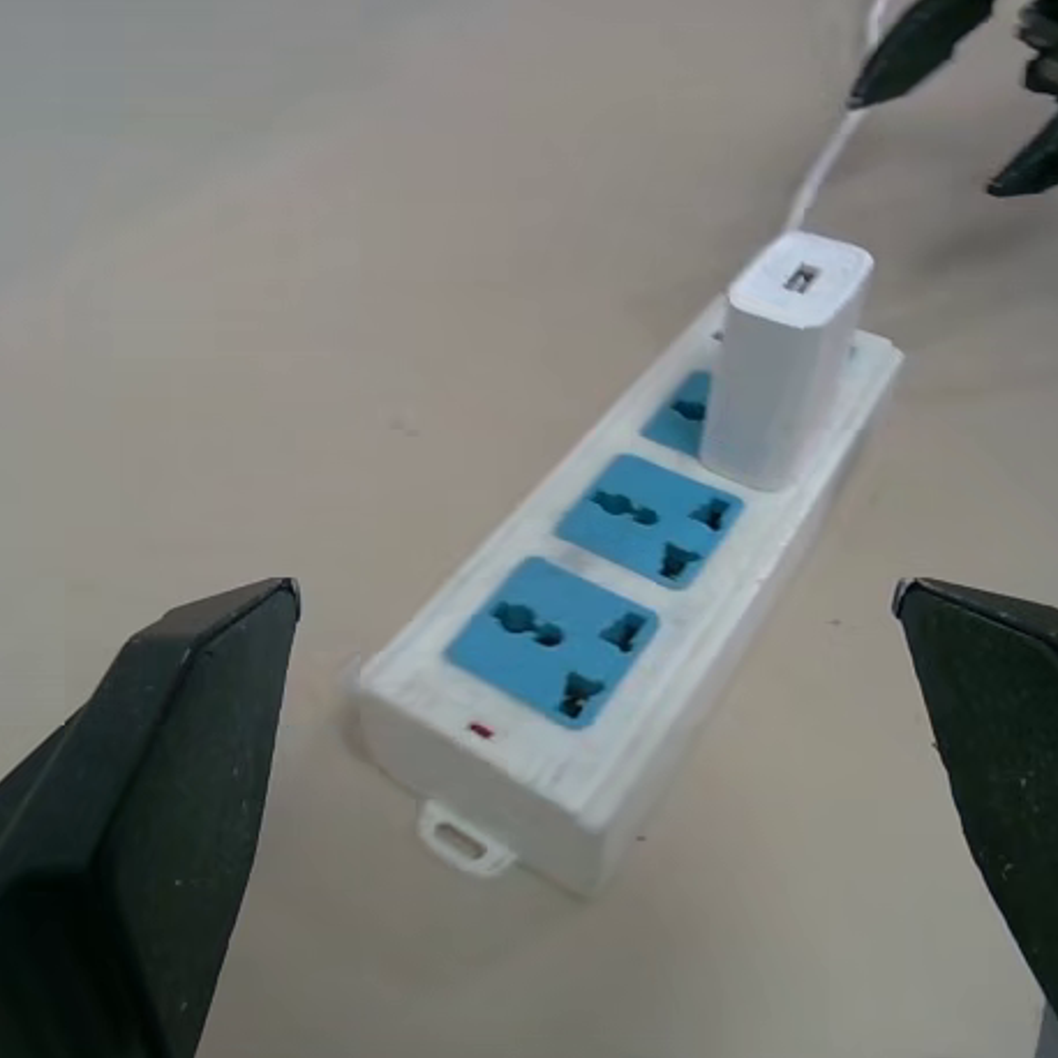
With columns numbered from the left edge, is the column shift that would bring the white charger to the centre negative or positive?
Negative.
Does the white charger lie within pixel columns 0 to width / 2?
No.
